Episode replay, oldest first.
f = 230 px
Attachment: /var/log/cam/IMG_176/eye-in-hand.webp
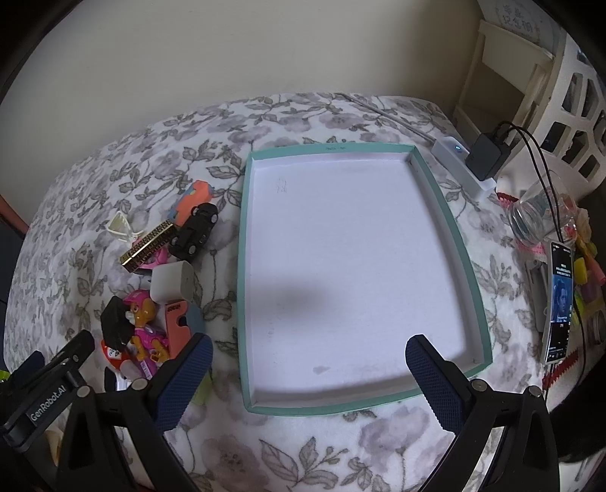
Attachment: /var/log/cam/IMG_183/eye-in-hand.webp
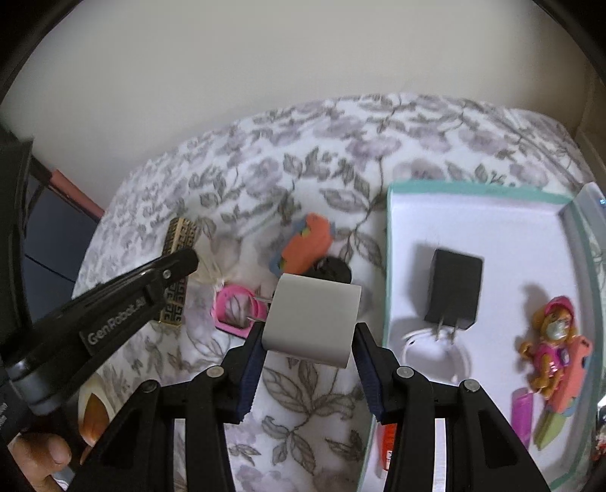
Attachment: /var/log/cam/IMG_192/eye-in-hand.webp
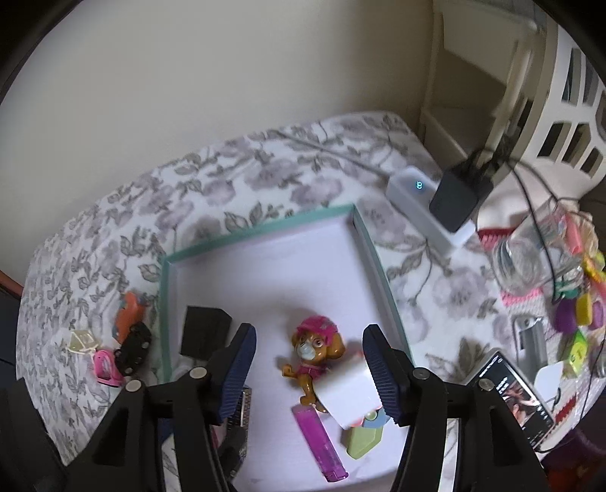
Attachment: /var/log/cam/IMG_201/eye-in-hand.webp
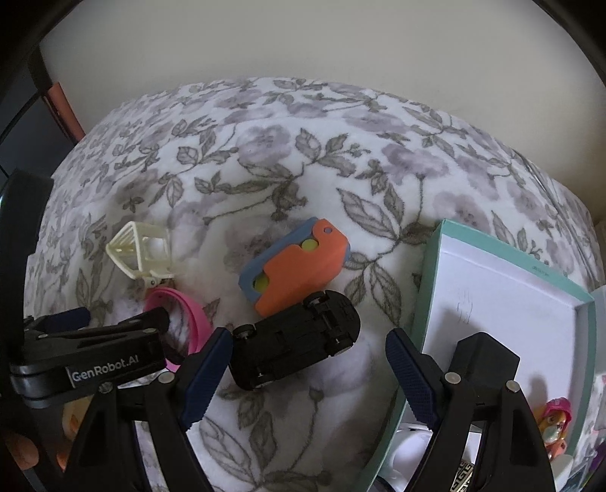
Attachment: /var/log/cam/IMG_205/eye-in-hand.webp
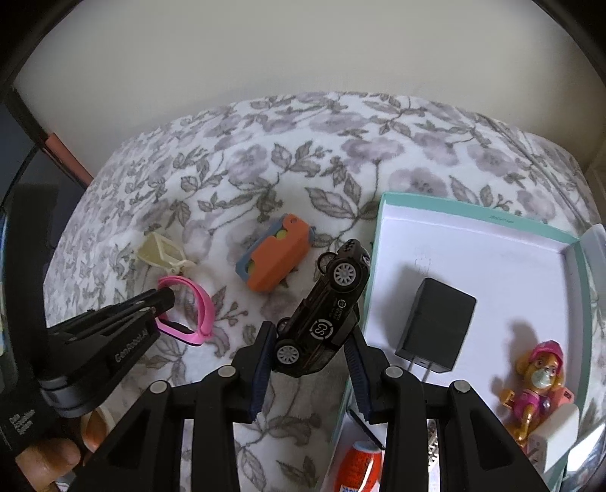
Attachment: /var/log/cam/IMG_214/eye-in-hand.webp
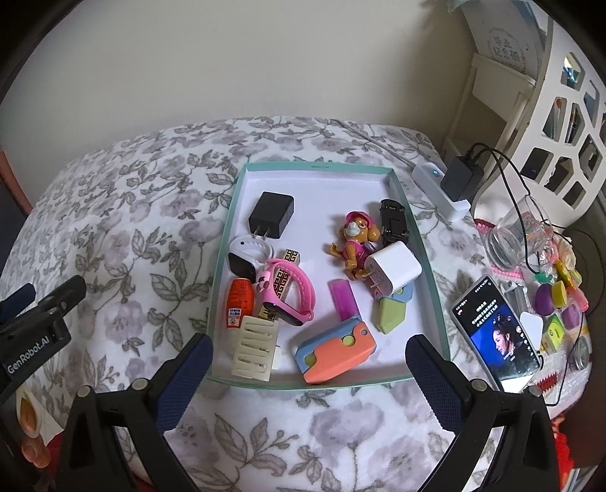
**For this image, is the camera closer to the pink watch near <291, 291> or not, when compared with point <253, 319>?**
no

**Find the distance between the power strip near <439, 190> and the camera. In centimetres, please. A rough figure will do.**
about 32 centimeters

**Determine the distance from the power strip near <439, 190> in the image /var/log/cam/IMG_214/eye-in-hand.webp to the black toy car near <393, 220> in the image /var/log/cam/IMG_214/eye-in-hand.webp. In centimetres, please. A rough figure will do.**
about 13 centimeters

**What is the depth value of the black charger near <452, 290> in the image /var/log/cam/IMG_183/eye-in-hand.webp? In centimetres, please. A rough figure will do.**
about 14 centimeters

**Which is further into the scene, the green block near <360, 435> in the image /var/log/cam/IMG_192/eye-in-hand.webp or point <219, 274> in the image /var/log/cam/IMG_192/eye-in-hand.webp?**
point <219, 274> in the image /var/log/cam/IMG_192/eye-in-hand.webp

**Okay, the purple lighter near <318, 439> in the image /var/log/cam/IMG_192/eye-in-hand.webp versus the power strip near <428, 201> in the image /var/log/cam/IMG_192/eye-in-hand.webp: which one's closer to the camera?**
the purple lighter

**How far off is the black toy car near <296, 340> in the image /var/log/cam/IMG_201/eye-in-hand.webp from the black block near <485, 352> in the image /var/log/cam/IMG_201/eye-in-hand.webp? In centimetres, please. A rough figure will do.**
about 11 centimeters

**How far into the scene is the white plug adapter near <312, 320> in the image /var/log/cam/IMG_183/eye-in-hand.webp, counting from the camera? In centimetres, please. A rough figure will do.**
about 11 centimeters

